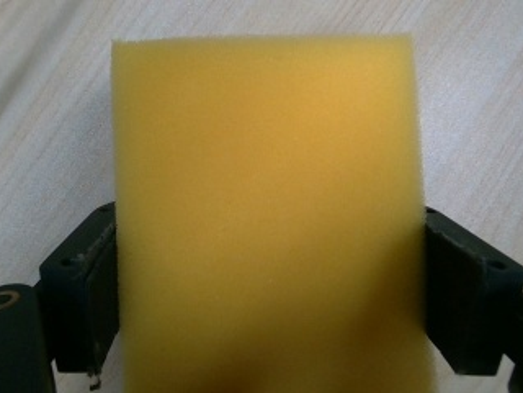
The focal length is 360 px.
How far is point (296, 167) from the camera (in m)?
0.075
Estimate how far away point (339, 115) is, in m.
0.075
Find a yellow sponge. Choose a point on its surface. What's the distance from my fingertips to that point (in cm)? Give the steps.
Where the fingertips would meet: pixel (260, 220), depth: about 11.4 cm
Yellow sponge: pixel (270, 198), depth: about 7.5 cm
Forward = object depth - fingertip depth = 7.5 - 11.4 = -3.9 cm
Right of the fingertips: about -0.1 cm
Down from the fingertips: about -0.7 cm
Total distance = sqrt(forward^2 + right^2 + down^2) = sqrt((-3.9)^2 + (-0.1)^2 + (-0.7)^2) = 4.0 cm
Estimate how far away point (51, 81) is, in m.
0.106
